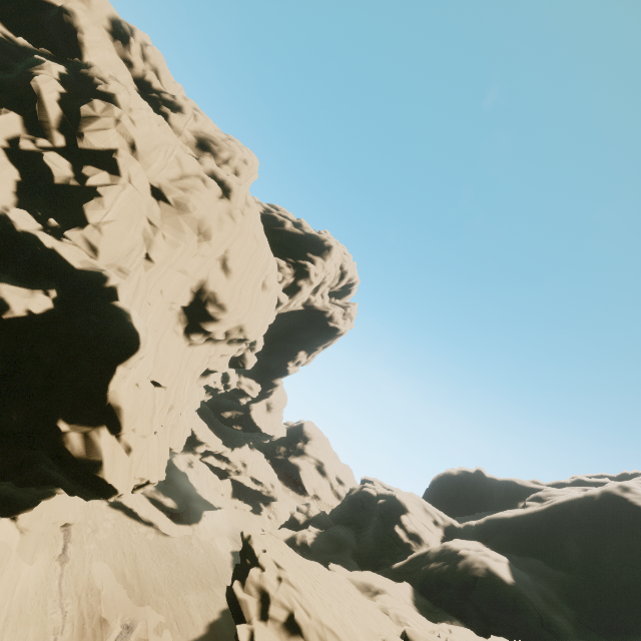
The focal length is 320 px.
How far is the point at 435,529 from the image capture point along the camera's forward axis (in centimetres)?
4438

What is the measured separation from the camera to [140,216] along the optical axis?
57.6 ft

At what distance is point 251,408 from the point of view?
204 feet

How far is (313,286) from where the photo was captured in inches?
1988

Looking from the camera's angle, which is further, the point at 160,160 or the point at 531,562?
the point at 531,562

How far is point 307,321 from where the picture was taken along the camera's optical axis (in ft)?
177

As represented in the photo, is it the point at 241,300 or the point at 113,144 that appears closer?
the point at 113,144

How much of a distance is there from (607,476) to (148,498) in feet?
256

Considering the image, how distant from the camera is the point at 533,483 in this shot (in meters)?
55.2

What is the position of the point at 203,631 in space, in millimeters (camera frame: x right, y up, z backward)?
(-10780, -28730, -29609)

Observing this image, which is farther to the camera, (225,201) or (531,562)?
(531,562)

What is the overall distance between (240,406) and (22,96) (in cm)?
5419

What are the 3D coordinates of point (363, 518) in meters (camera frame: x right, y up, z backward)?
(6.88, -31.98, -51.81)

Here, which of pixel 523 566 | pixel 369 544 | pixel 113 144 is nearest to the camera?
pixel 113 144

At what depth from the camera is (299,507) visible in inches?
2111

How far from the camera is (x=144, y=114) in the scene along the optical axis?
22703 millimetres

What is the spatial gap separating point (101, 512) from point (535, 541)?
165 feet

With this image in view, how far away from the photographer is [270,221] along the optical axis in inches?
1805

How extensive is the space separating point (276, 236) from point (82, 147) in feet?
94.7

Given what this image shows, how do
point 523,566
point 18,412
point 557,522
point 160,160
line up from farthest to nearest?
point 557,522 > point 523,566 > point 160,160 > point 18,412

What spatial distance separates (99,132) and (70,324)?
13.5 metres

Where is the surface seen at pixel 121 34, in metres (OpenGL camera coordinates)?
(-19.99, 28.75, -32.22)

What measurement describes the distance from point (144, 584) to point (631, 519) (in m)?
51.8
